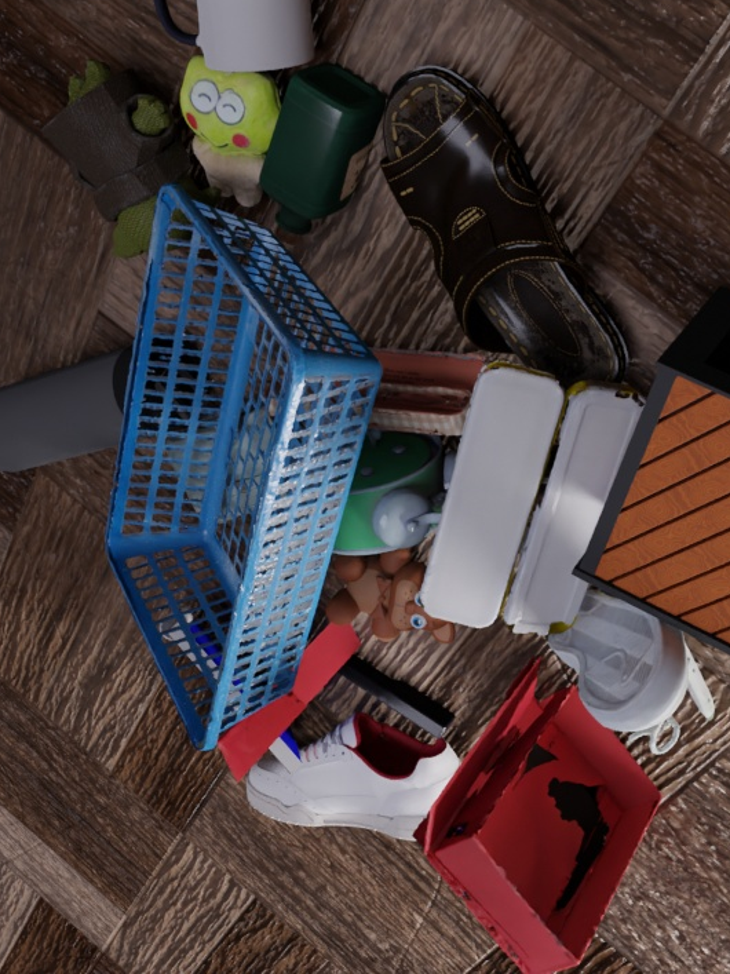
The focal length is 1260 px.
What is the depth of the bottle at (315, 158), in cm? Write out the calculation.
Edges: (345, 67), (294, 233)
Actual size across the view ≈ 12.8 cm
Apparent size = √((345 − 294)² + (233 − 67)²) = 174 px
Depth = focal length × actual size ÷ apparent size = 1260 × 12.8 ÷ 174 = 92.7 cm
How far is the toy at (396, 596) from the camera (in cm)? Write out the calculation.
Edges: (330, 623), (452, 623)
Actual size across the view ≈ 10.5 cm
Apparent size = 452 − 330 = 122 px
Depth = focal length × actual size ÷ apparent size = 1260 × 10.5 ÷ 122 = 108.4 cm
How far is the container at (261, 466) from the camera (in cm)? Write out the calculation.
Edges: (276, 241), (190, 741)
Actual size across the view ≈ 38.6 cm
Apparent size = √((276 − 190)² + (741 − 241)²) = 507 px
Depth = focal length × actual size ÷ apparent size = 1260 × 38.6 ÷ 507 = 95.9 cm
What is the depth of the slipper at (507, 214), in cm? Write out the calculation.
Edges: (404, 75), (576, 384)
Actual size across the view ≈ 24.8 cm
Apparent size = √((576 − 404)² + (384 − 75)²) = 354 px
Depth = focal length × actual size ÷ apparent size = 1260 × 24.8 ÷ 354 = 88.3 cm
